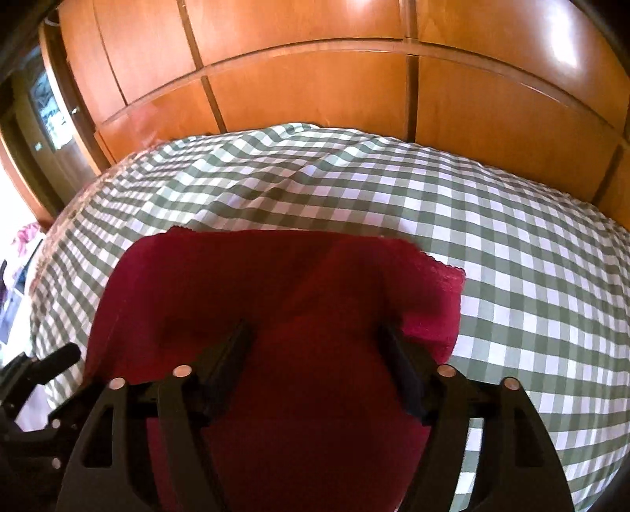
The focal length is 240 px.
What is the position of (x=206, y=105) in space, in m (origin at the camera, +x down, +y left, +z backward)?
(-0.346, 0.237, -0.412)

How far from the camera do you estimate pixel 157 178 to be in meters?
0.337

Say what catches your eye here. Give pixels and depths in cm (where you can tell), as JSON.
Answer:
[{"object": "dark doorway", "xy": [35, 130]}, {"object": "green-and-white checked bed sheet", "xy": [512, 255], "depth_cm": 15.7}, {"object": "dark red garment", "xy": [275, 283], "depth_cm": 11.9}]

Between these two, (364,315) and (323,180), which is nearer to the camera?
(364,315)

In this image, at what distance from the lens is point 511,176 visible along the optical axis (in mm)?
236

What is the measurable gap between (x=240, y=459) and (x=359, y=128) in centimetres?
42.7

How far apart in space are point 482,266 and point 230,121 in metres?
0.516

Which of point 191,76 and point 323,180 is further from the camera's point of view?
point 191,76

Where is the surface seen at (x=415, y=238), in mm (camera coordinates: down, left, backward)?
(-20, -80, -181)

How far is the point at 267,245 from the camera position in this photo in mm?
132

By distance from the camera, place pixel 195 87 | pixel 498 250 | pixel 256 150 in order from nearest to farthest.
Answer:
pixel 498 250 < pixel 256 150 < pixel 195 87

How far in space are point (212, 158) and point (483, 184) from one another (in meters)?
0.350

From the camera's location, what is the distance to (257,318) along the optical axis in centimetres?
11.0

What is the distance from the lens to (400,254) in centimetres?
12.3

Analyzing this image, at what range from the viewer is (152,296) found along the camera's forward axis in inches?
4.69

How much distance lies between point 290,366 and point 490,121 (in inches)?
15.33

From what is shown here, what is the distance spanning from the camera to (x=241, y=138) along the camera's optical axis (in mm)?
318

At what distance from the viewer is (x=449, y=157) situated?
0.875ft
